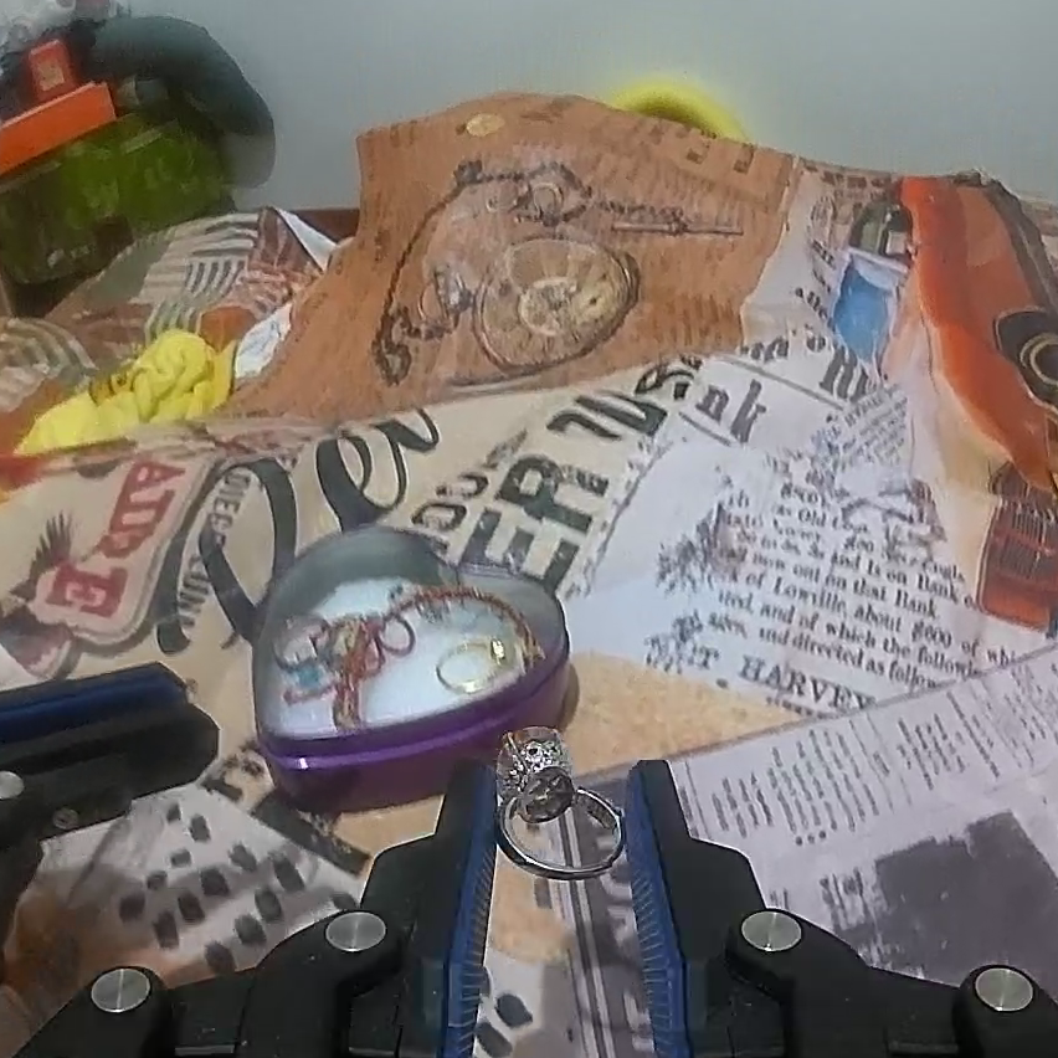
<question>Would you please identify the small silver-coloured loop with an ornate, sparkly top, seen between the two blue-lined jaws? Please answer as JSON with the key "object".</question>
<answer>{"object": "ring"}</answer>
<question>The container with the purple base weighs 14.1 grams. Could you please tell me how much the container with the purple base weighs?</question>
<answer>The container with the purple base weighs 14.1 grams.</answer>
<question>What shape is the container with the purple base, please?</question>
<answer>Heart-shaped</answer>
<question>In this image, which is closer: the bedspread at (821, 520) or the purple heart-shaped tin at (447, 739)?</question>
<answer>The purple heart-shaped tin</answer>
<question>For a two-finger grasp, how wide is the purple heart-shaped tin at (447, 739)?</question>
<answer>0.097 m</answer>
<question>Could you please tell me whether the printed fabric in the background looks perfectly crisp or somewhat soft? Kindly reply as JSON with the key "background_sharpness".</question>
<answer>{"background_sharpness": "somewhat soft"}</answer>
